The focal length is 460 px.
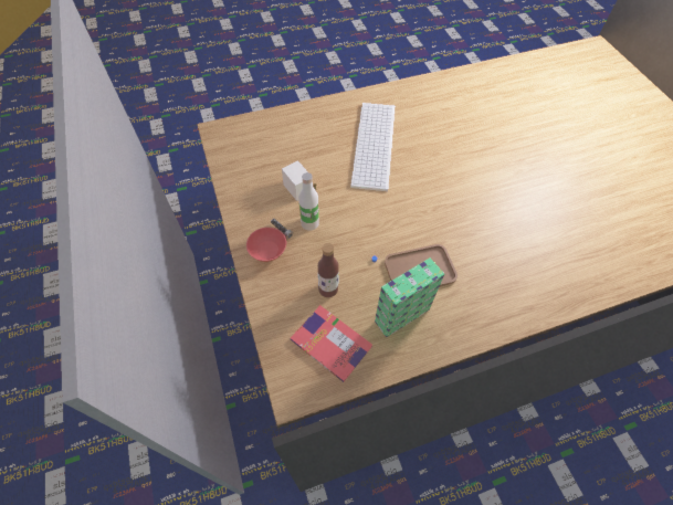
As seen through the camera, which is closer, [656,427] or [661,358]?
[656,427]

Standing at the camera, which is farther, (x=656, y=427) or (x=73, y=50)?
(x=656, y=427)

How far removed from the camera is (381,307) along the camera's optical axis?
4.040 feet

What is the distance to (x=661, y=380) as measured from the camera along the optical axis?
2.128 metres

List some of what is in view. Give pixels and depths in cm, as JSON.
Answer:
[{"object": "bowl", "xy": [266, 244], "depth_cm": 147.7}, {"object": "keyboard", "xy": [374, 147], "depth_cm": 169.7}, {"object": "bottle", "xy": [308, 203], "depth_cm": 139.5}, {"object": "book", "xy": [332, 343], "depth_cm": 129.5}]

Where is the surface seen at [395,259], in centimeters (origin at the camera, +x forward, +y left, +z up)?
(145.5, -18.6, -2.1)

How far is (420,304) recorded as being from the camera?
4.142 feet

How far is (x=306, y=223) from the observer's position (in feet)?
4.868

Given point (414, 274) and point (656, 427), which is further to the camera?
point (656, 427)

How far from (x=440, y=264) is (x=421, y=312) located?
194mm

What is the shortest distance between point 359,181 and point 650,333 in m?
1.086

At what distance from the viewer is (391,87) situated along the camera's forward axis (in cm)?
189.9

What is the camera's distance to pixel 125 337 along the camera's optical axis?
3.010ft

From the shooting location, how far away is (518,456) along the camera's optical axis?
1.949m

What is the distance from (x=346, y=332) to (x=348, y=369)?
10.9cm

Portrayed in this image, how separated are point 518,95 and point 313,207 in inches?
42.19

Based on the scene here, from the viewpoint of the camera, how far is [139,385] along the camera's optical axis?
92.3cm

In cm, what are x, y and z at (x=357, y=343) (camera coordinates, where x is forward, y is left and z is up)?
(129.5, -5.9, -25.5)
